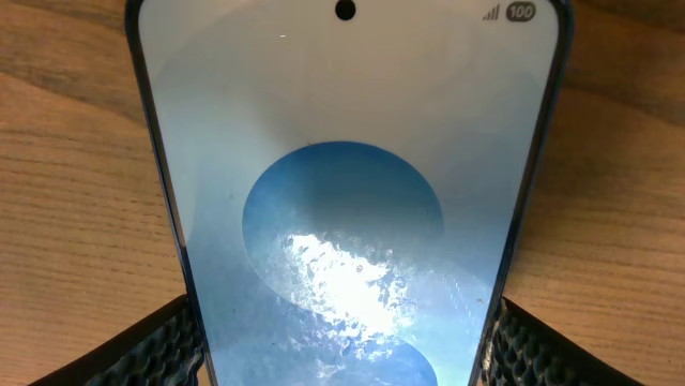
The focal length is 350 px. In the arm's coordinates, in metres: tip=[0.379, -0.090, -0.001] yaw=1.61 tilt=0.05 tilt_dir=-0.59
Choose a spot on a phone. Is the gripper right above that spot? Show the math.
Phone: at (348, 113)
Going straight down, the gripper lands at: (341, 316)
Offset right in the image ≈ 0.001 m
Offset up in the image ≈ 0.056 m
Image right, in the arm's axes = (cos(yaw), sin(yaw)) = (cos(1.61), sin(1.61)) = (-0.039, 0.999)
Image up, in the arm's axes = (-sin(yaw), cos(yaw)) = (-0.999, -0.039)
Move = offset right * image right + offset up * image up = 0.001 * (-0.039, 0.999) + 0.056 * (-0.999, -0.039) = (-0.056, -0.001) m
Target = tip + move = (0.379, -0.090) + (-0.056, -0.001) = (0.323, -0.091) m
Distance to move = sqrt((-0.056)^2 + (-0.001)^2) = 0.056 m
Lined up (within 0.02 m)? 0.056 >= 0.02, so no
